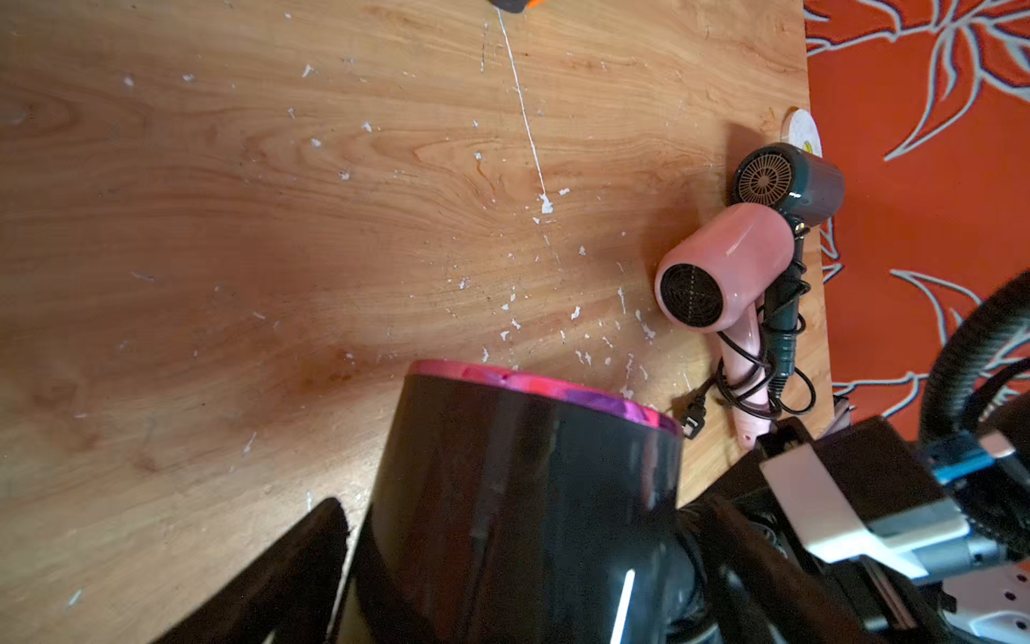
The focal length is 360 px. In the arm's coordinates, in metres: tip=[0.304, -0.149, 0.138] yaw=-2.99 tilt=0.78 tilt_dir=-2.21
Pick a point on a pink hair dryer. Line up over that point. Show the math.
Pink hair dryer: at (725, 261)
Where the gripper would land: (521, 515)
Error right in the picture ≈ 0.233 m
Error up in the picture ≈ 0.095 m
Picture right, in the arm's axes = (cos(yaw), sin(yaw)) = (cos(-2.99), sin(-2.99)) = (-0.989, -0.151)
Picture up, in the arm's axes = (-sin(yaw), cos(yaw)) = (0.151, -0.989)
Move = error right * picture right + error up * picture up = 0.233 * (-0.989, -0.151) + 0.095 * (0.151, -0.989) = (-0.216, -0.129) m
Target = tip + move = (0.304, -0.149) + (-0.216, -0.129) = (0.088, -0.278) m
Distance to move = sqrt((-0.216)^2 + (-0.129)^2) = 0.252 m
Already lined up (within 0.02 m)? 0.252 >= 0.02, so no
